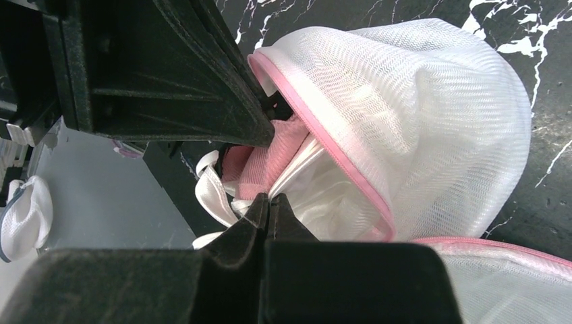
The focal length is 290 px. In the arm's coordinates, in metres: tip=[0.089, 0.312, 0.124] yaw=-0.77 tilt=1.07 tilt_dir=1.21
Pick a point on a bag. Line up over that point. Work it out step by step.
Bag: pixel (396, 154)
Going straight down, the gripper lands at: (355, 192)
Error right in the image ≈ 0.059 m
Error up in the image ≈ 0.020 m
Image right, in the arm's axes = (cos(yaw), sin(yaw)) = (cos(-0.77), sin(-0.77)) = (0.718, -0.696)
Image up, in the arm's axes = (-sin(yaw), cos(yaw)) = (0.696, 0.718)
Move = error right * image right + error up * image up = 0.059 * (0.718, -0.696) + 0.020 * (0.696, 0.718) = (0.056, -0.027) m
Goal = tip + move = (0.089, 0.312) + (0.056, -0.027) = (0.145, 0.285) m
Length of the move = sqrt(0.056^2 + (-0.027)^2) = 0.062 m
Lined up before moving (within 0.02 m)? 0.062 >= 0.02, so no
